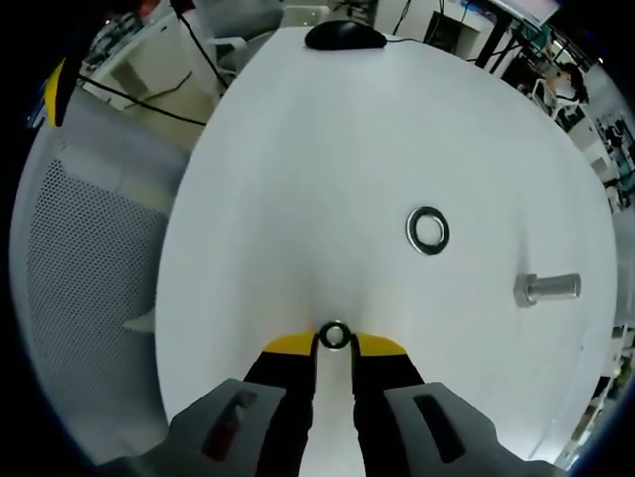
Is pixel x=288, y=346 in front of the small washer near x=336, y=335, as seen from the camera? Answer yes or no.
Yes
What distance separates pixel x=268, y=306 from the camera (meters)? Roughly is fine.
0.12
What's the depth to pixel x=159, y=345 (meters)? Roughly is fine.
0.11
Which is nearer in depth, pixel x=412, y=111 or pixel x=304, y=238?
pixel x=304, y=238
Pixel x=237, y=101 and pixel x=344, y=193: which one is nearer to the camera?
pixel x=344, y=193
Please give distance of the small washer near x=336, y=335 from pixel x=412, y=111. Give it in meters. Roughly is fine.
0.19
Estimate, in the real 3D scene, the distance from pixel x=237, y=101 to pixel x=344, y=193. Give it in meters. Roughly is fine.
0.14
